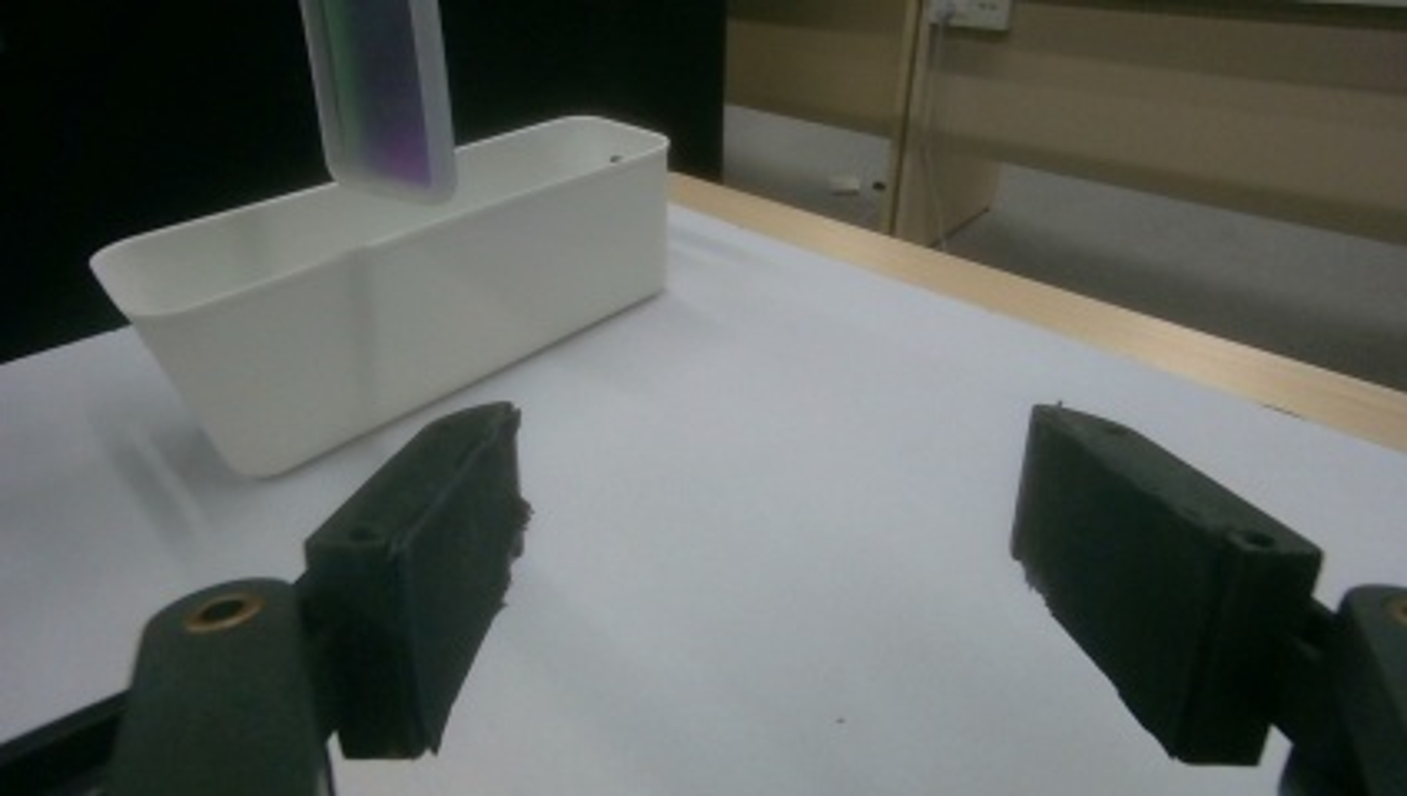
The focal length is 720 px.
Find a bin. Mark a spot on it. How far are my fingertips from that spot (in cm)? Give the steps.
Where the fingertips would meet: at (759, 439), depth ≈ 11.2 cm
Bin: at (399, 316), depth ≈ 33.5 cm
Ahead = object depth − fingertip depth = 33.5 − 11.2 = 22.3 cm
Right of the fingertips ≈ -14.9 cm
Down from the fingertips ≈ -4.4 cm
Distance = √(ahead² + right² + down²) = √(22.3² + (-14.9)² + (-4.4)²) = 27.2 cm
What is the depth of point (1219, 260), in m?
1.85
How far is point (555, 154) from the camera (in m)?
0.46
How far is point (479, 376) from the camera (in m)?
0.38
